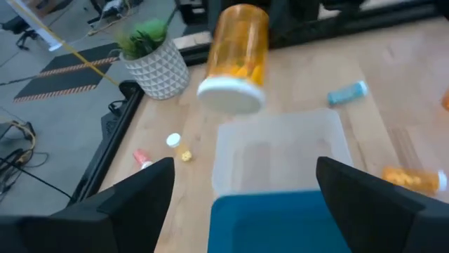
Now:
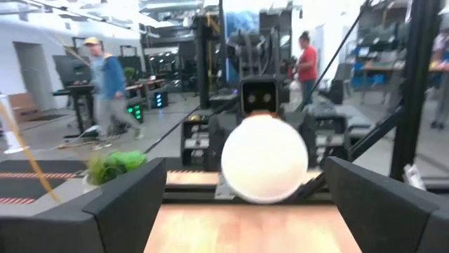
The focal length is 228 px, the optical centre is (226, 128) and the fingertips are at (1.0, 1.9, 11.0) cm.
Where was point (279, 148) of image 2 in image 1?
out of view
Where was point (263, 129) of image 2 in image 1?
out of view
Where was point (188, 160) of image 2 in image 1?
[190, 18]
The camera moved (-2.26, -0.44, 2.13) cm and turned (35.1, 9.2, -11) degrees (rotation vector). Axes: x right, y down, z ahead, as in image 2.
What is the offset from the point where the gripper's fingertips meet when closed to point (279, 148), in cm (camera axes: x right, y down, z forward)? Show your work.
Match in image 1: out of view, so can't triangulate
Depth by eye ≈ 11.3 cm
Right of the camera = (x − centre x) × depth ÷ focal length = (279 − 226) × 11.3 ÷ 228 = 2.6 cm
Down from the camera = (y − centre y) × depth ÷ focal length = (148 − 128) × 11.3 ÷ 228 = 1.0 cm
Offset = (right, down, depth) − fingertips = (2.6, 1.0, 11.3) − (1.0, 1.9, 11.0) = (1.6, -0.9, 0.3) cm
Between the fingers? maybe
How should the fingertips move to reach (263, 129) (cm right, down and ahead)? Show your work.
Match in image 1: out of view, so can't triangulate
Depth by eye ≈ 11.5 cm
Right of the camera = (x − centre x) × depth ÷ focal length = (263 − 226) × 11.5 ÷ 228 = 1.9 cm
Down from the camera = (y − centre y) × depth ÷ focal length = (129 − 128) × 11.5 ÷ 228 = 0.1 cm
Offset = (right, down, depth) − fingertips = (1.9, 0.1, 11.5) − (1.0, 1.9, 11.0) = (0.9, -1.8, 0.5) cm
Between the fingers? maybe
